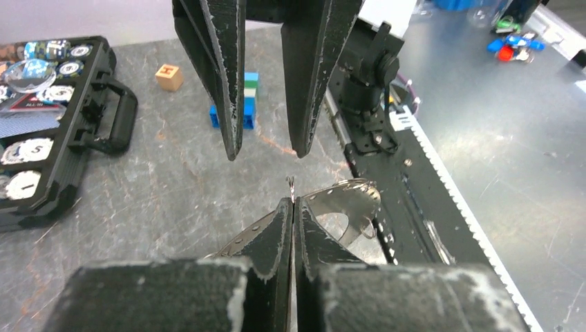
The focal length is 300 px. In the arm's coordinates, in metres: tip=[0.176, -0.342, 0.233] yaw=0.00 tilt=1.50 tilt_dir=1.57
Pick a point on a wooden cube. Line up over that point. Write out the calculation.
Wooden cube: pixel (169, 77)
Spot straight below the gripper: (298, 300)
Gap right in the image ~ -0.210 m
Gap up in the image ~ 0.336 m
Image right, in the arm's axes = (cos(yaw), sin(yaw)) = (cos(0.00), sin(0.00)) = (1.000, 0.000)
Image up, in the arm's axes = (-sin(yaw), cos(yaw)) = (0.000, 1.000)
Move = gap right * image right + gap up * image up = -0.210 * (1.000, 0.000) + 0.336 * (0.000, 1.000) = (-0.210, 0.336) m
Goal = tip + move = (0.176, -0.342) + (-0.210, 0.336) = (-0.034, -0.006) m
Distance to move = sqrt((-0.210)**2 + 0.336**2) = 0.396 m
Lined up to begin with (within 0.02 m)? 0.396 >= 0.02, so no
